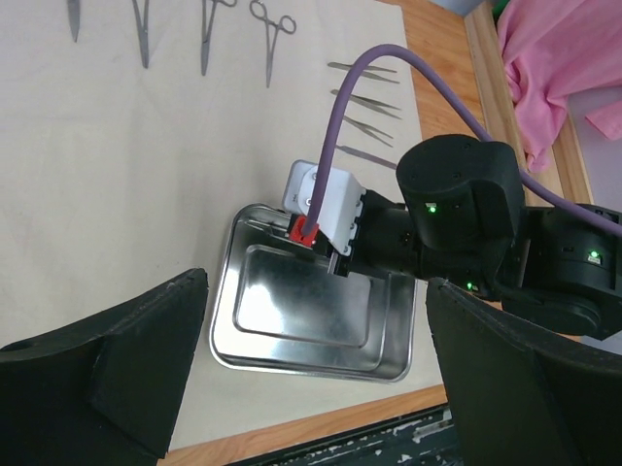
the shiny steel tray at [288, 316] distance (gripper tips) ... 28.3 cm.
